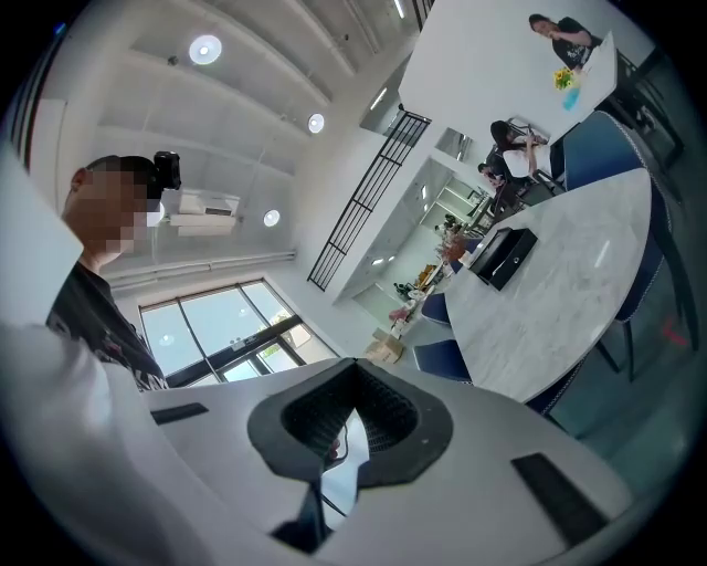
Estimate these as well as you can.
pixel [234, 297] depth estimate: 3.797 meters.
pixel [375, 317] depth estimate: 5.752 meters.
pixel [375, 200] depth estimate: 4.162 meters.
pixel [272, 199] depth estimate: 4.583 meters.
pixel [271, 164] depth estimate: 3.813 meters.
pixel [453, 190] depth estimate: 5.289 meters.
